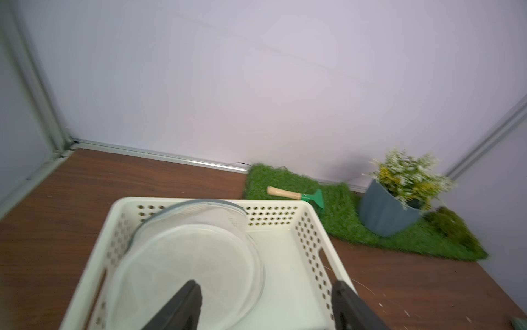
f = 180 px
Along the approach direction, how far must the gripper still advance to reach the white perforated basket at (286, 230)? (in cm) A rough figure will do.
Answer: Looks like 26 centimeters.
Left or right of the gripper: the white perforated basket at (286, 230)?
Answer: right
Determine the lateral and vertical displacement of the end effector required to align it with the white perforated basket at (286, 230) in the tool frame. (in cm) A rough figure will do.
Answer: Move 5 centimeters right and 20 centimeters down.
